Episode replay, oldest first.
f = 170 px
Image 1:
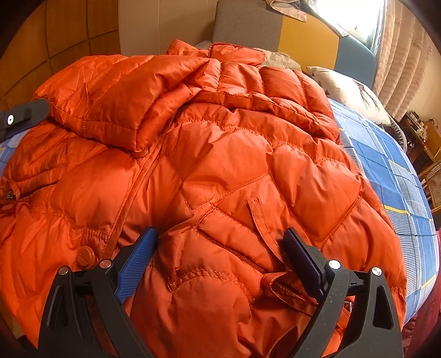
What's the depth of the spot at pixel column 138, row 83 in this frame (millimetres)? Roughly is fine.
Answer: 112
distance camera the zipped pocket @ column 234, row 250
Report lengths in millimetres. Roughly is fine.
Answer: 94
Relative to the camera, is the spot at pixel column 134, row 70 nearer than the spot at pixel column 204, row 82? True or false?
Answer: True
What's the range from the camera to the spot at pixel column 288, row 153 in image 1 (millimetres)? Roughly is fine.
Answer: 141
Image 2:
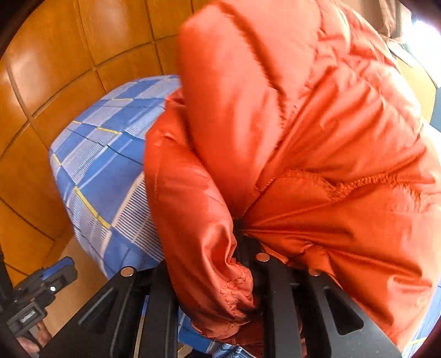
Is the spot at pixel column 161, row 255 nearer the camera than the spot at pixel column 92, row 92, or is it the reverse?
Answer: spot at pixel column 161, row 255
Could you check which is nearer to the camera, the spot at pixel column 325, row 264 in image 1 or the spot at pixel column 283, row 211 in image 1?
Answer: spot at pixel column 325, row 264 in image 1
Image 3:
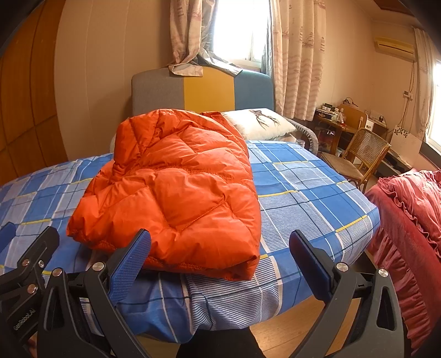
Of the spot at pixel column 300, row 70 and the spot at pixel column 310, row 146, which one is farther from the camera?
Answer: spot at pixel column 300, row 70
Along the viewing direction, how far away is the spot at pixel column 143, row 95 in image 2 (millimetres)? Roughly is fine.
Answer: 503
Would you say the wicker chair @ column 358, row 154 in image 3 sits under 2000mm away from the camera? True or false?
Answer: True
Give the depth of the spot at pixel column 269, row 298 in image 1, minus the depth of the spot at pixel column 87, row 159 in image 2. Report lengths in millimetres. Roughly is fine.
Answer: -243
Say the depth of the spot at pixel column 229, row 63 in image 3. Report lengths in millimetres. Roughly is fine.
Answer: 1125
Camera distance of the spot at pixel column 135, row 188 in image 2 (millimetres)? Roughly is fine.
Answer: 245
